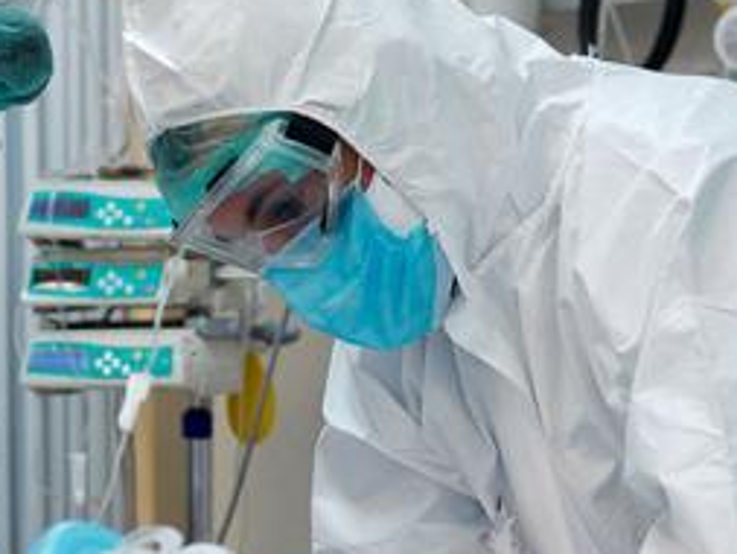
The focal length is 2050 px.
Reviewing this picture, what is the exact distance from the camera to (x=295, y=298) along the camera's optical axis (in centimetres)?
179

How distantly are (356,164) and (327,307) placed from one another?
13 cm

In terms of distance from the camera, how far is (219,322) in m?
2.59

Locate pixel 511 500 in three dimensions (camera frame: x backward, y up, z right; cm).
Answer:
(-189, -21, 13)

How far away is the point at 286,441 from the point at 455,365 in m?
1.00

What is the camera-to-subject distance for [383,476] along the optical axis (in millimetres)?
2038

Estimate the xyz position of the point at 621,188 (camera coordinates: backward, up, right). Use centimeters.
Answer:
(-169, 7, 21)

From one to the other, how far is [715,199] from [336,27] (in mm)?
351

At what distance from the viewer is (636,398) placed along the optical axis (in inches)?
63.1

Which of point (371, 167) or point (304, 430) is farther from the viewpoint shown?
point (304, 430)

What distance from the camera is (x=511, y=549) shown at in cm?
193

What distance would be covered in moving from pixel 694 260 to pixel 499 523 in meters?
0.44

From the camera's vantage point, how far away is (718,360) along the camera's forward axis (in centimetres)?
157

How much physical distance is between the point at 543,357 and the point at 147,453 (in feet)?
3.82

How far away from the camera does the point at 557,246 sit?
69.3 inches

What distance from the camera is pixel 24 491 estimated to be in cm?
312

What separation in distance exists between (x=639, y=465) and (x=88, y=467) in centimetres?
157

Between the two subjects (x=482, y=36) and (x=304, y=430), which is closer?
(x=482, y=36)

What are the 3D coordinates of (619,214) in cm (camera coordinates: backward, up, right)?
(-168, 5, 20)

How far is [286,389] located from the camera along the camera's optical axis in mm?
2891
